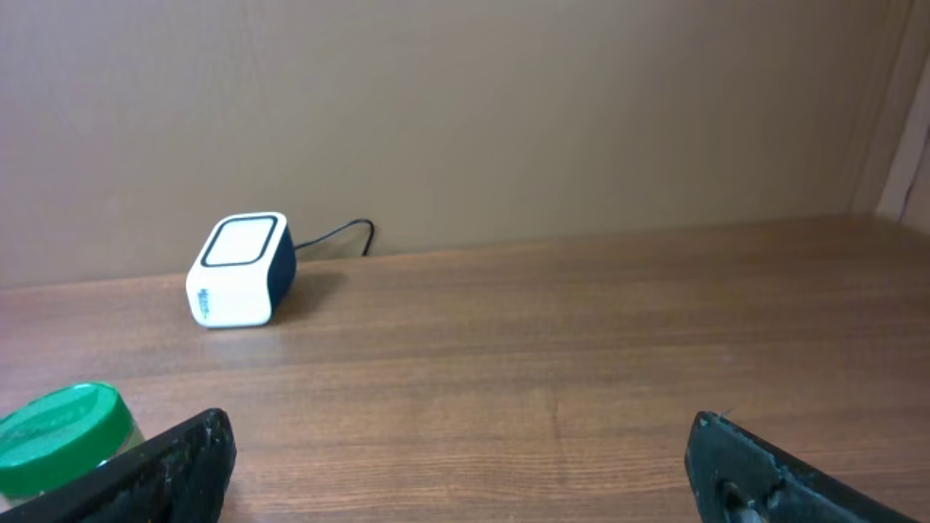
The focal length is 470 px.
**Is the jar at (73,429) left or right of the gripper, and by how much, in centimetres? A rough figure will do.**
Left by 21 centimetres

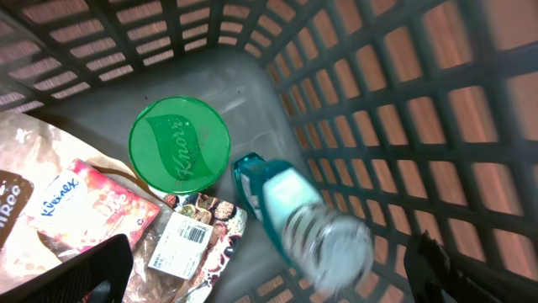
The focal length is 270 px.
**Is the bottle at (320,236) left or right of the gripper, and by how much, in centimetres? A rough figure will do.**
Right by 2 centimetres

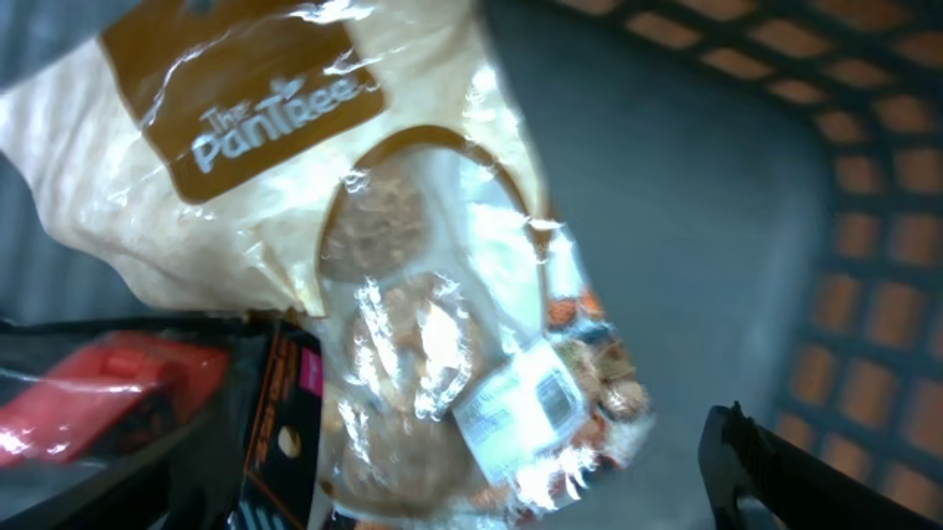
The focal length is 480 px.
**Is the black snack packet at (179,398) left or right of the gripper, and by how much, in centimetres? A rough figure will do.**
Left by 9 centimetres

